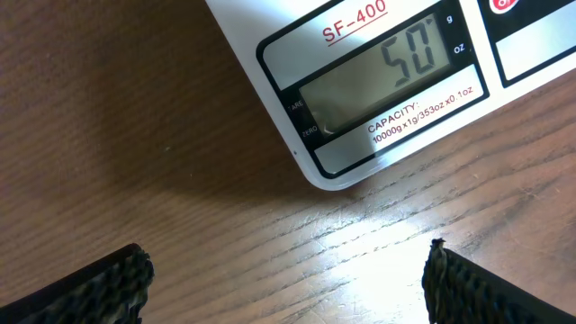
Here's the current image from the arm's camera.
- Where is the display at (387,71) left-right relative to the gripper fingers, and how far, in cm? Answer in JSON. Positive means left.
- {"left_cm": -3.6}
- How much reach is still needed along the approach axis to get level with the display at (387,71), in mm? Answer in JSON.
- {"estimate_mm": 35}
